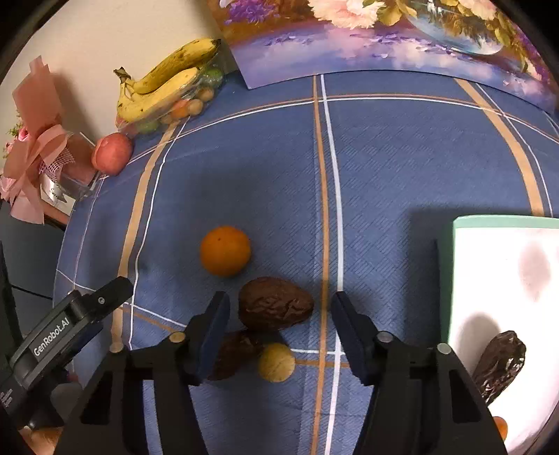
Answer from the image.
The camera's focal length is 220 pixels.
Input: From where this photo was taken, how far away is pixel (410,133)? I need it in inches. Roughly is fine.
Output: About 6in
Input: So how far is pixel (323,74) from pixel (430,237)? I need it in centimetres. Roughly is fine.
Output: About 23cm
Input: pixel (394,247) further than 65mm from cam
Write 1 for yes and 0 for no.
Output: 1
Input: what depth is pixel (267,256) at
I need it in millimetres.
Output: About 151mm
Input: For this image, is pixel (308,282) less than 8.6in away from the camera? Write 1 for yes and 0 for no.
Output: 1
